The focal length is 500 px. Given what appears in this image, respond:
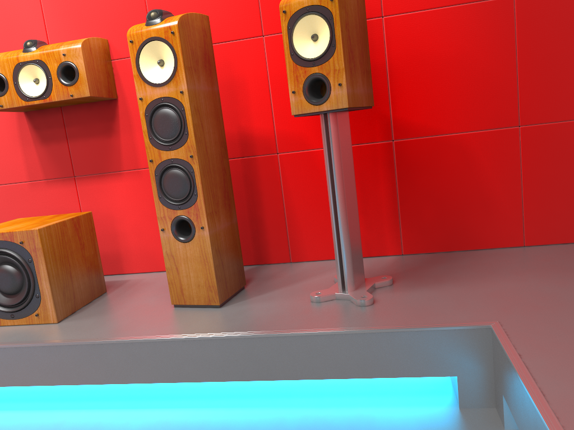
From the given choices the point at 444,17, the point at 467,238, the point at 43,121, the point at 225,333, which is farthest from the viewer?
the point at 43,121

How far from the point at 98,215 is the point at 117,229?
4.5 inches

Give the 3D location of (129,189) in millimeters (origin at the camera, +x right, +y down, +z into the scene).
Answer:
(-742, -120, 2346)

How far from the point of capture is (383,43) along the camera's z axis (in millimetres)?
2031

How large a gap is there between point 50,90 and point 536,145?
6.59 feet

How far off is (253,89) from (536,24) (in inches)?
45.3

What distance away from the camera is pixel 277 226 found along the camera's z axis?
88.7 inches

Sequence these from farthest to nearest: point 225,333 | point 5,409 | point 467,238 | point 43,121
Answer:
point 43,121 > point 467,238 > point 5,409 > point 225,333

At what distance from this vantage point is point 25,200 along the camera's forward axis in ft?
8.05

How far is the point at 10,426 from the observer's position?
1.63m

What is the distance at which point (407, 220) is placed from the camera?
2147 mm

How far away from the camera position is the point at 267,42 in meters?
2.11

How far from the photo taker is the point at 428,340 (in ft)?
4.64

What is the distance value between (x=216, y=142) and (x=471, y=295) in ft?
3.37

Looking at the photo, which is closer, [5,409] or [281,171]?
[5,409]

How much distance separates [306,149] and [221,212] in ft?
1.80

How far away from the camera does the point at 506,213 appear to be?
207 cm

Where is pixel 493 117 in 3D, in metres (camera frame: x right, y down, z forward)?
(0.83, -0.40, 2.01)

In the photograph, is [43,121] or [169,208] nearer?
[169,208]

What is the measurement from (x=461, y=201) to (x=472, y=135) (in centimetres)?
28

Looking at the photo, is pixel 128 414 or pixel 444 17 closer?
pixel 128 414

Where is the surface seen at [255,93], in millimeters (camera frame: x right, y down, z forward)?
(-138, -527, 2159)

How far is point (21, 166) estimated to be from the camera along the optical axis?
2422 mm
